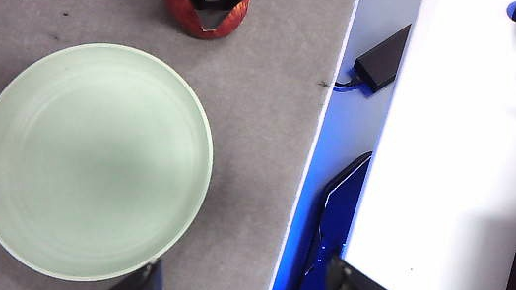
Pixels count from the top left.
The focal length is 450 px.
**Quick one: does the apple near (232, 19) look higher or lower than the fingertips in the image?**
higher

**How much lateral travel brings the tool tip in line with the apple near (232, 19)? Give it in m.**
0.010 m to the left

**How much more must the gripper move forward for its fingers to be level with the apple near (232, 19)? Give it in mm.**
277 mm

